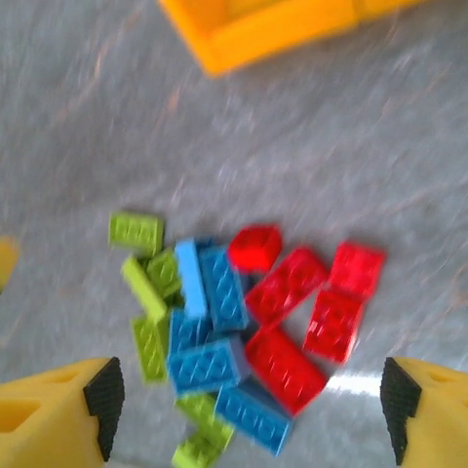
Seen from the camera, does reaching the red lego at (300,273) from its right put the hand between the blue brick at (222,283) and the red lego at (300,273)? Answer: No
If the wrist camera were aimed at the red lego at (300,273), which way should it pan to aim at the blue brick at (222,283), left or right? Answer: Left
